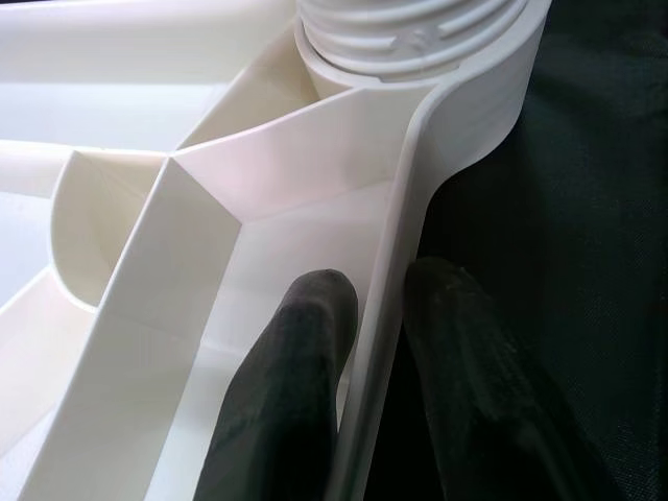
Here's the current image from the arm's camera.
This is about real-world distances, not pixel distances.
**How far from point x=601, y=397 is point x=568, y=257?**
That's roughly 4.0 centimetres.

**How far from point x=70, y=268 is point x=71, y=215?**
That's roughly 2.1 centimetres.

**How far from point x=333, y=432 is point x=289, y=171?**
That's roughly 9.4 centimetres.

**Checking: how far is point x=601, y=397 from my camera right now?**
It's about 10.9 centimetres away.

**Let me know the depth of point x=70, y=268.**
14.0 centimetres, roughly.

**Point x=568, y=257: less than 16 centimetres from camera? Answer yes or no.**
Yes

